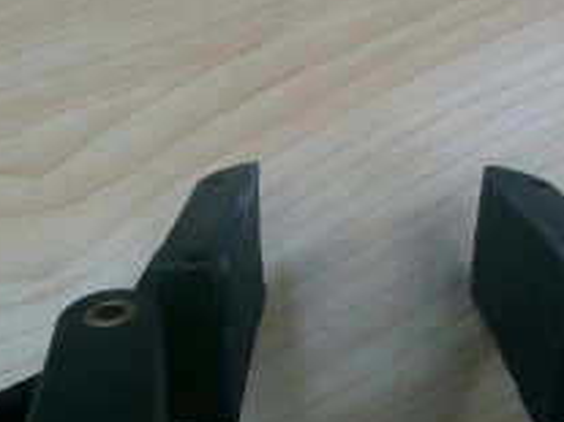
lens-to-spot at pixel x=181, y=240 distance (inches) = 3.1
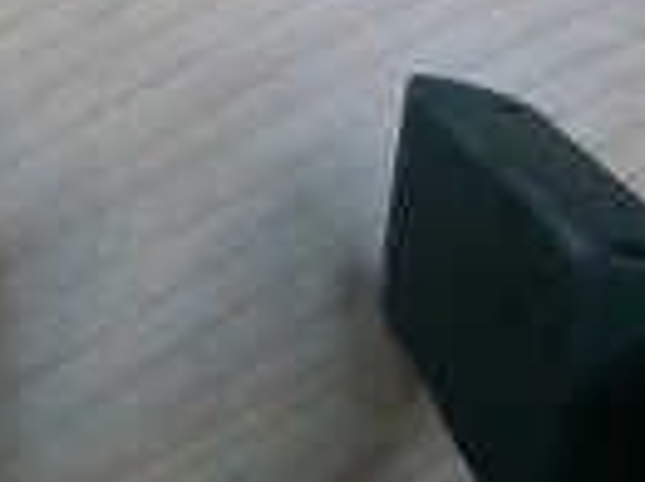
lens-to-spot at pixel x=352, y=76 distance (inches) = 4.9
